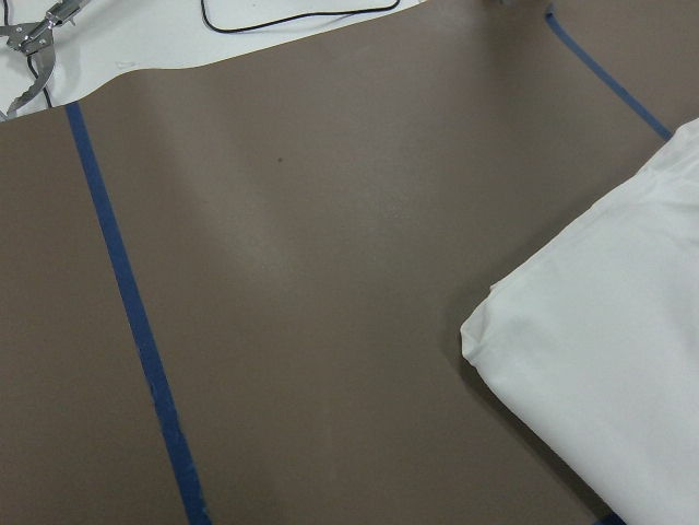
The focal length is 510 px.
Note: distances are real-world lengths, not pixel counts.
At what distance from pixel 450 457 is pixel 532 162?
21.7cm

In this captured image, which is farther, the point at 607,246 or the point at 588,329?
the point at 607,246

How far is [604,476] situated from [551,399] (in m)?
0.044

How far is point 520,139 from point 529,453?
22.4 centimetres

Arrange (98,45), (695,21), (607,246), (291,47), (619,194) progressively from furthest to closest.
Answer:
(98,45) > (695,21) > (291,47) > (619,194) > (607,246)

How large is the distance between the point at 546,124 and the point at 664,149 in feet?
0.289

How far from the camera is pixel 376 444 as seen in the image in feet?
0.866

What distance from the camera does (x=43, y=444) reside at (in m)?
0.257

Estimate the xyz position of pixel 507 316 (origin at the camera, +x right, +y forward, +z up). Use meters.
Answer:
(0.093, 0.301, -0.030)

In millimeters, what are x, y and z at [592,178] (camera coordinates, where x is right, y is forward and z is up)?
(172, 361, 62)

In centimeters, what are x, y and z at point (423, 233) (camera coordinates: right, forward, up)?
(4.8, 33.2, 2.1)

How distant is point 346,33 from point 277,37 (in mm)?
191

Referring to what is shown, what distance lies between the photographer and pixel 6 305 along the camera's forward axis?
0.294 meters

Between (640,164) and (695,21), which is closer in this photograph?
(640,164)

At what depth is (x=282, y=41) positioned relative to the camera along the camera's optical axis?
1.929 feet

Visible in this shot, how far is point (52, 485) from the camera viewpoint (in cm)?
24.8

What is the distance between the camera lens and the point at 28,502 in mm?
244

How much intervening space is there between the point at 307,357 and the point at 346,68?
245 millimetres

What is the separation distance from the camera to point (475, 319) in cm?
30.1

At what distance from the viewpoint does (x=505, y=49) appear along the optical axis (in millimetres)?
429

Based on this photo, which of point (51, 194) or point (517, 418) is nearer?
point (517, 418)

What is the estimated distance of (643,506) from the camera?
0.251 m

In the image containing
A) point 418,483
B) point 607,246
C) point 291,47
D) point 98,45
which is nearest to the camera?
point 418,483
